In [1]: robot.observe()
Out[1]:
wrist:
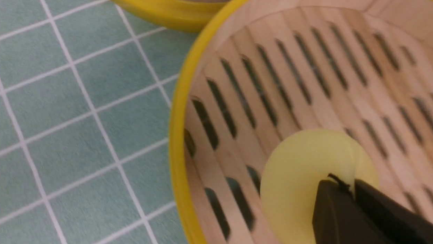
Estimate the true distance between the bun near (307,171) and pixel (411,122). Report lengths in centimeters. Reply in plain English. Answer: Between the bun near (307,171) and pixel (411,122), the distance is 13.7 centimeters.
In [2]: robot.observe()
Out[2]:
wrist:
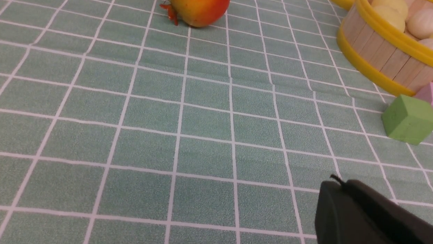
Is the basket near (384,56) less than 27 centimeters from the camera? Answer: No.
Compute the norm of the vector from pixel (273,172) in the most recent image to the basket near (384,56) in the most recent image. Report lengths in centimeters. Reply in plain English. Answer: Straight-line distance, pixel (273,172) in the most recent image to the basket near (384,56) in the most recent image: 23.0 centimeters.
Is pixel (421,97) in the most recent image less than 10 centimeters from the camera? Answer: No.
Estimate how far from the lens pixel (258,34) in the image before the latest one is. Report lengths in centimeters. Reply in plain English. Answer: The depth at pixel (258,34) in the image before the latest one is 21.2 centimeters.
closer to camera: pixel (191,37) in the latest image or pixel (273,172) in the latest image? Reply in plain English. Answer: Of pixel (191,37) in the latest image and pixel (273,172) in the latest image, the shallower in depth is pixel (273,172) in the latest image.
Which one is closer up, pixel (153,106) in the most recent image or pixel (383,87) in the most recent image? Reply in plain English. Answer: Between pixel (153,106) in the most recent image and pixel (383,87) in the most recent image, the one closer to the camera is pixel (153,106) in the most recent image.
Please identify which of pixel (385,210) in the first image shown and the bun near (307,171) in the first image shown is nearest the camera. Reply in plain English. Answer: Checking pixel (385,210) in the first image shown against the bun near (307,171) in the first image shown, the one with less depth is pixel (385,210) in the first image shown.
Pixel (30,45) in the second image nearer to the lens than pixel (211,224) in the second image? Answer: No.
